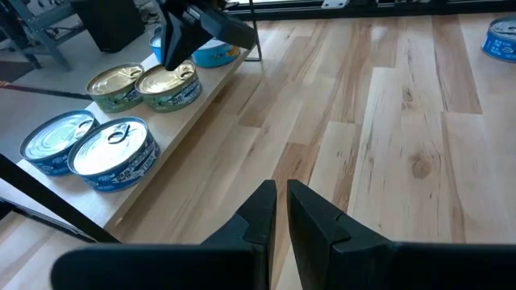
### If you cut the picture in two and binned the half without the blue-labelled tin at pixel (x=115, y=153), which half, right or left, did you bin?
right

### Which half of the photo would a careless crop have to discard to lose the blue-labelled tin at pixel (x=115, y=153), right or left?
left

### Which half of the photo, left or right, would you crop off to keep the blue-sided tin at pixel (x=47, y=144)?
right

